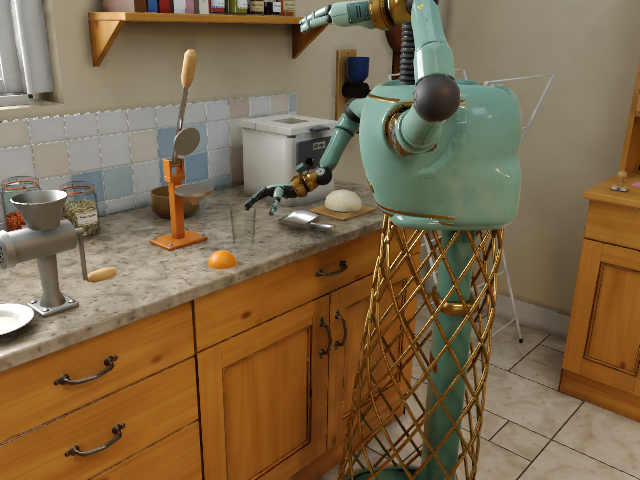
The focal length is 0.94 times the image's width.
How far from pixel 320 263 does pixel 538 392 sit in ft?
4.54

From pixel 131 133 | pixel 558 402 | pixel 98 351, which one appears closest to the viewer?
pixel 98 351

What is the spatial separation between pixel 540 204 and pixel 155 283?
217.2cm

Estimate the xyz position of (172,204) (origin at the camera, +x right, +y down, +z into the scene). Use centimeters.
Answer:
(-39.9, -9.6, 164.1)

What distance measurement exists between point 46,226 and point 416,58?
0.78 meters

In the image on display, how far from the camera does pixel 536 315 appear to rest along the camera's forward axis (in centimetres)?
313.2

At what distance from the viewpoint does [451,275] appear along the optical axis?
1.35 m

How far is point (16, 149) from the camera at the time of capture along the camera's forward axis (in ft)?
5.46

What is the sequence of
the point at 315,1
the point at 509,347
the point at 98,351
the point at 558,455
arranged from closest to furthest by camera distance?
the point at 98,351 → the point at 558,455 → the point at 315,1 → the point at 509,347

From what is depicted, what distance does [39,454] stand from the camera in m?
1.24

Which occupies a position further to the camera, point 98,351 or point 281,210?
point 281,210

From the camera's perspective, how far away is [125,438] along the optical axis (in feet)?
4.56

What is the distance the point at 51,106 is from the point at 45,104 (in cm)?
3.1

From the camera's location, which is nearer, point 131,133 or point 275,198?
point 275,198

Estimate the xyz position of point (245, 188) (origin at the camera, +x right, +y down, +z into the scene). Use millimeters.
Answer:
(-263, -182, 2144)

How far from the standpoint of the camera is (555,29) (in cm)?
274.7

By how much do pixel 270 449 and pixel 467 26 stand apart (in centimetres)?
225.8

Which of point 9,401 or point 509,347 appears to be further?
point 509,347

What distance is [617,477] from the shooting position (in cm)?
211.8

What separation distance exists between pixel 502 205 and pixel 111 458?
3.394ft

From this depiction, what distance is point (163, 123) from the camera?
1.99 m

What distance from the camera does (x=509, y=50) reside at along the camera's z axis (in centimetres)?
291.2

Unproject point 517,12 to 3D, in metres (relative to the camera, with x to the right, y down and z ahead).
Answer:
(0.926, -1.066, 2.843)
